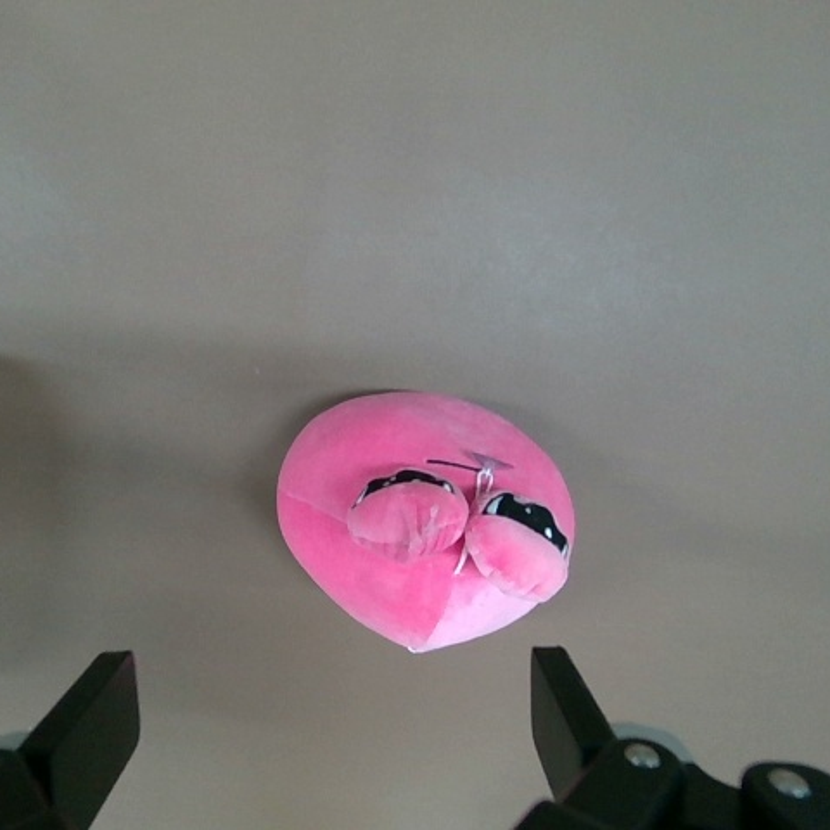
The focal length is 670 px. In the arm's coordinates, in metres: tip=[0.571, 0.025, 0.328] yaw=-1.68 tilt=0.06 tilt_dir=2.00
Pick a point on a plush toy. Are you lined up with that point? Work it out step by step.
Plush toy: at (427, 514)
Going straight down, the gripper lands at: (371, 491)
Gap right in the picture: about 0.026 m
Gap up in the picture: about -0.004 m
Picture right, in the arm's axes = (cos(yaw), sin(yaw)) = (cos(-1.68), sin(-1.68)) = (-0.109, -0.994)
Picture up, in the arm's axes = (-sin(yaw), cos(yaw)) = (0.994, -0.109)
Move = gap right * picture right + gap up * picture up = 0.026 * (-0.109, -0.994) + (-0.004) * (0.994, -0.109) = (-0.007, -0.025) m
Target = tip + move = (0.571, 0.025) + (-0.007, -0.025) = (0.564, 0.000) m
Length of the move = sqrt((-0.007)^2 + (-0.025)^2) = 0.026 m
Lined up (within 0.02 m)? 0.026 >= 0.02, so no
